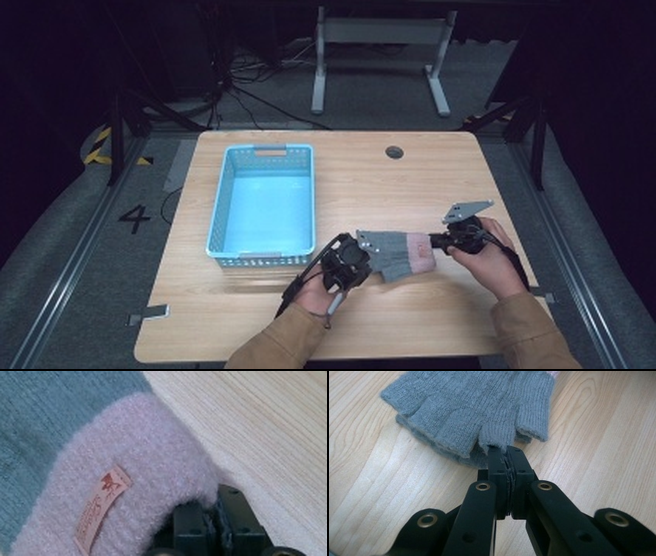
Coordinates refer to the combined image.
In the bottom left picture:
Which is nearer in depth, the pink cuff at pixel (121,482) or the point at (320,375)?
The pink cuff at pixel (121,482).

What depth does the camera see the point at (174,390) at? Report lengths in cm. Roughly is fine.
18 centimetres.

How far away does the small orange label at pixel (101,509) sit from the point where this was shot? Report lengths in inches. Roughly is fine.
4 inches.

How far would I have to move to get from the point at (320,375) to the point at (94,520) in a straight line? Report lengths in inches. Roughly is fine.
6 inches.

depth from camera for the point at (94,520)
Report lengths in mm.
97 millimetres.

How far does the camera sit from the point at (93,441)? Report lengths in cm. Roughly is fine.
12 centimetres.

